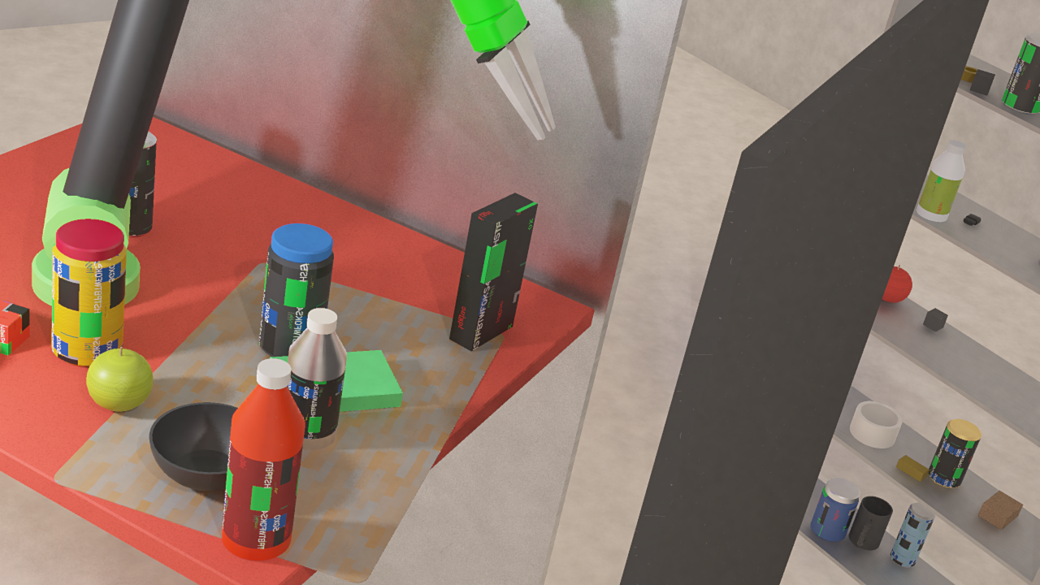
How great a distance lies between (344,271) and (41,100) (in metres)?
2.51

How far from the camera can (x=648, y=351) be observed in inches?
135.37

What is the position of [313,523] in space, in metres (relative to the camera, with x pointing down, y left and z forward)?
(0.231, 0.206, 1.412)

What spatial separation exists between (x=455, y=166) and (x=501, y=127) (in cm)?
9.9

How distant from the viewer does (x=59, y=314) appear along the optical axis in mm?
1534

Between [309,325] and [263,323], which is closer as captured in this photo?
[309,325]

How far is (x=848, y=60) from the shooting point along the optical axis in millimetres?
4739

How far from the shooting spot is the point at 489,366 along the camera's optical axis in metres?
1.71

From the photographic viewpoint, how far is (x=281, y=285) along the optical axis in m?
1.58

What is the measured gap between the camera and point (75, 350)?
1549 millimetres

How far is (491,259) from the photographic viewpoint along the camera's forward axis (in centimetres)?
166.7

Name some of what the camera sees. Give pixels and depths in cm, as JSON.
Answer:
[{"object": "box", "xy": [492, 270], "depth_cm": 168.3}]

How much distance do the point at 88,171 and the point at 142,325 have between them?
7.53 inches

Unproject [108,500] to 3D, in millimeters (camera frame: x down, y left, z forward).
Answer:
(204, 404, 1389)

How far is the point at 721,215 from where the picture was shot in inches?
163.60

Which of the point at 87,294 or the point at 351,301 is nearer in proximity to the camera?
the point at 87,294

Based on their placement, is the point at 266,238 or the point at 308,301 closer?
the point at 308,301

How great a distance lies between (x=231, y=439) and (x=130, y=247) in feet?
1.89
